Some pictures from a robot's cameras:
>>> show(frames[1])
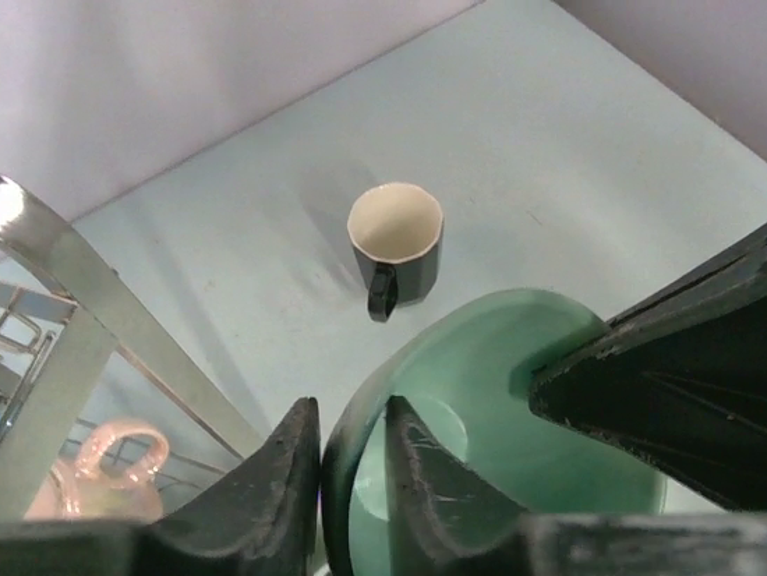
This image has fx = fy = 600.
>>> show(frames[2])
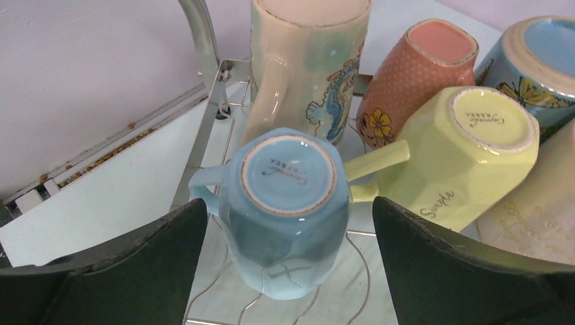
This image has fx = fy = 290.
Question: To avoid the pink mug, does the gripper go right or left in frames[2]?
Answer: left

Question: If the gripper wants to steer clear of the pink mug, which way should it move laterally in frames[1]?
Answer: right

